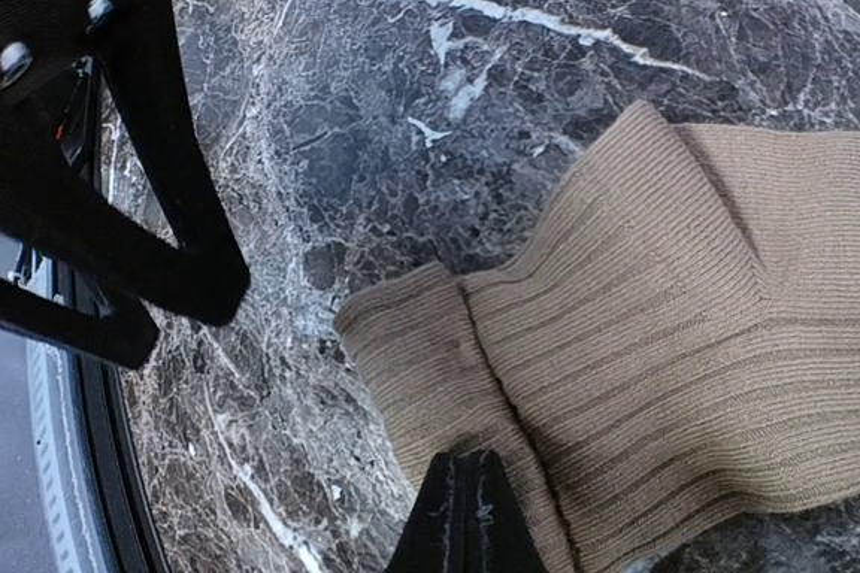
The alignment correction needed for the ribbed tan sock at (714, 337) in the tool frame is 5 centimeters to the right and 3 centimeters up.
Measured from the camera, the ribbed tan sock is 9 centimeters away.
